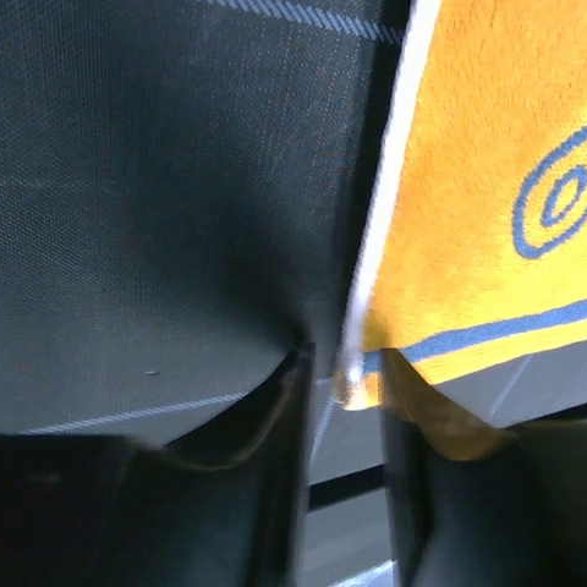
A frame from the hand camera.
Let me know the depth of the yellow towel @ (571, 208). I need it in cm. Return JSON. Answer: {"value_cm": 15.7}
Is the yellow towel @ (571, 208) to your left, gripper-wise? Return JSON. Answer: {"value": false}
